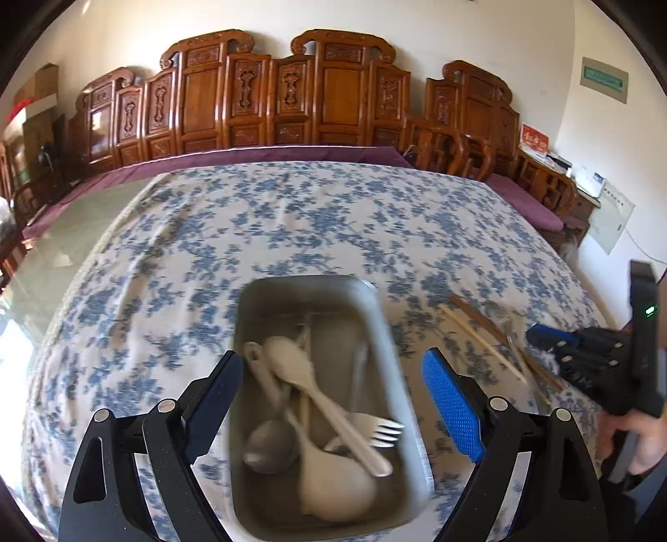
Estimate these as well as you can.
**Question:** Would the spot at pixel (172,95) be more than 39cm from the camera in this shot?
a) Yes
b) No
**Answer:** a

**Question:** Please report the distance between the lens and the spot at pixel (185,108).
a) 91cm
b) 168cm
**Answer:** a

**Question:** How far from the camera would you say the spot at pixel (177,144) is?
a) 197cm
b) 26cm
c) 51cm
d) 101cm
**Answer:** d

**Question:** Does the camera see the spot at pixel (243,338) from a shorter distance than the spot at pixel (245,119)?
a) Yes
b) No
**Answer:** a

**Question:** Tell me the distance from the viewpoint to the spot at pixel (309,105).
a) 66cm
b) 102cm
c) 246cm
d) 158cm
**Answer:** b

